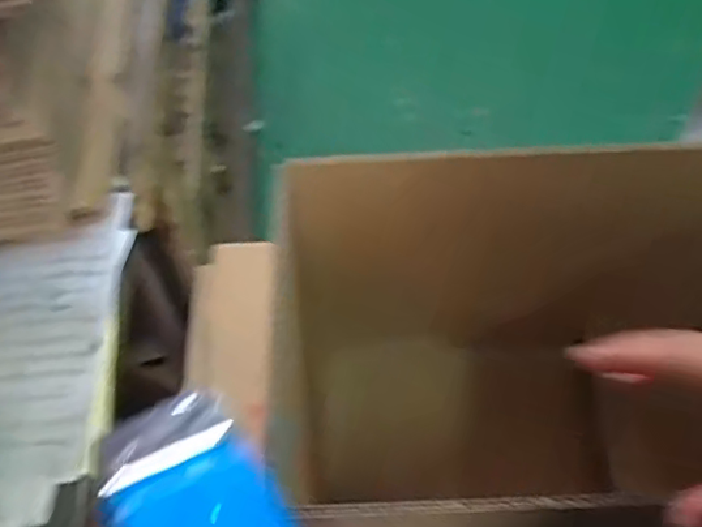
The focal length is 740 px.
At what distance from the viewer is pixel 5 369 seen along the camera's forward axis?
630 millimetres

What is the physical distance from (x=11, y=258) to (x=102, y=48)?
0.849ft

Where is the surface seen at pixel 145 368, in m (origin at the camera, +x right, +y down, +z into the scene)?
(-0.279, 0.145, 1.013)

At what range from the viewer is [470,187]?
23.02 inches

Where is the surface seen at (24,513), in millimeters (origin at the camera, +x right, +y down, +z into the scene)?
(-246, 189, 557)

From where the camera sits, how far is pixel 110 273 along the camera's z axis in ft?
2.210

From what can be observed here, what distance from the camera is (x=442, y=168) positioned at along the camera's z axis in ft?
1.875

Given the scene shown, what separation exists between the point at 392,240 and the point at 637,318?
27.3cm

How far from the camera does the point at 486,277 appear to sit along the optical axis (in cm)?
67.7

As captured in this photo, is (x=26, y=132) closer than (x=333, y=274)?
Yes

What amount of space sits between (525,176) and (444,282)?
0.486 ft

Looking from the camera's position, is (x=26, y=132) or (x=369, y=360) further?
(x=369, y=360)

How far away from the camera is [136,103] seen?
86.7 cm

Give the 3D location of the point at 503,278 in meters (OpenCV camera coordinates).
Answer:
(0.141, 0.015, 0.678)

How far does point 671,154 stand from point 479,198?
14.7 centimetres

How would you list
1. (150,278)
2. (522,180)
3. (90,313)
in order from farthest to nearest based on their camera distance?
1. (150,278)
2. (90,313)
3. (522,180)

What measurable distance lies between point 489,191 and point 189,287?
18.59 inches

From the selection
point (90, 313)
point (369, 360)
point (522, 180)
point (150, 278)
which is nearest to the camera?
point (522, 180)

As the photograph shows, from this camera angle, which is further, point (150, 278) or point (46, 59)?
point (150, 278)

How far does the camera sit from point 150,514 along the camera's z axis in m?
0.292

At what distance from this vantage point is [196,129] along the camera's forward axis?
113.8 centimetres

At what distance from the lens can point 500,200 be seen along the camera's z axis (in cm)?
59.7

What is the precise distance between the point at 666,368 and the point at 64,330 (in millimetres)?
506
